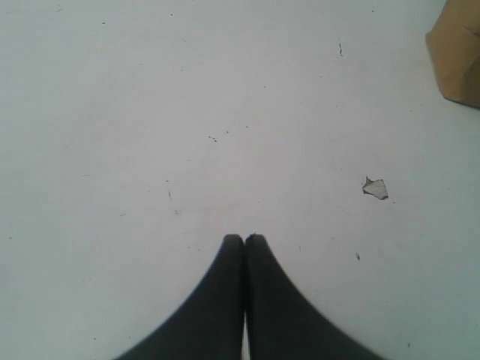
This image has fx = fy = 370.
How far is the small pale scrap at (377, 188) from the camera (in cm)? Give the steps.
Physical span ≈ 1.7 cm
Opposite edges: (365, 184), (386, 191)
Apparent span = √((386 − 365)² + (191 − 184)²) = 22 px
Distance = focal length × physical span / apparent span = 370 × 1.7 / 22 = 28.6 cm
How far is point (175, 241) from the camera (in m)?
0.240
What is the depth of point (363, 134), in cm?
34.0
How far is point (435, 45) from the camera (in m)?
0.438
